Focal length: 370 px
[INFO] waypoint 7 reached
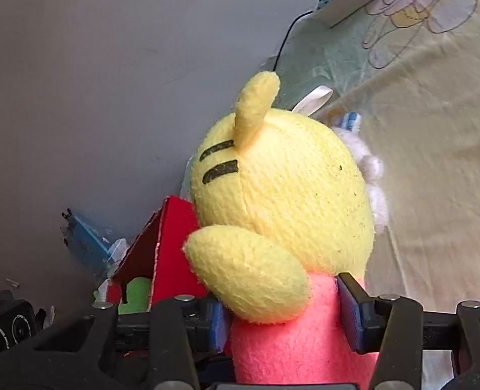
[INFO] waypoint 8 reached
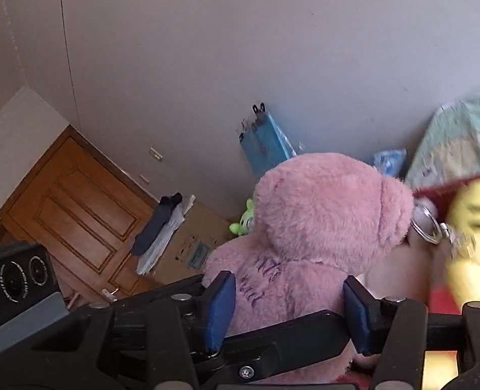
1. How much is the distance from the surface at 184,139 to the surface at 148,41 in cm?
52.7
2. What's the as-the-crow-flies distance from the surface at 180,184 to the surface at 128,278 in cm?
98.7
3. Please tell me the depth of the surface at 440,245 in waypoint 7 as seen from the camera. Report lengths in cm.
24.2
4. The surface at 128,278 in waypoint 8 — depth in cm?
265.7
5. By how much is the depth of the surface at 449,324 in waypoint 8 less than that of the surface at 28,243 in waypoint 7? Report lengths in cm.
136.1
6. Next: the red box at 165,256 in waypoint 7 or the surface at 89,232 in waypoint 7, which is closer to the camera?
red box at 165,256 in waypoint 7
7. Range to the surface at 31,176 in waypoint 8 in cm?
253.4
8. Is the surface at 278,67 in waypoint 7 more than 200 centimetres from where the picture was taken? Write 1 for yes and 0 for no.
0
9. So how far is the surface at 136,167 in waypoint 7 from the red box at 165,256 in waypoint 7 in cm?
67.2
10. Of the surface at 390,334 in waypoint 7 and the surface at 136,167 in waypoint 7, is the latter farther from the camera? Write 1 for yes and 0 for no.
1
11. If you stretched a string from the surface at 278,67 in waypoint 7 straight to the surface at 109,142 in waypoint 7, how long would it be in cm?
52.4
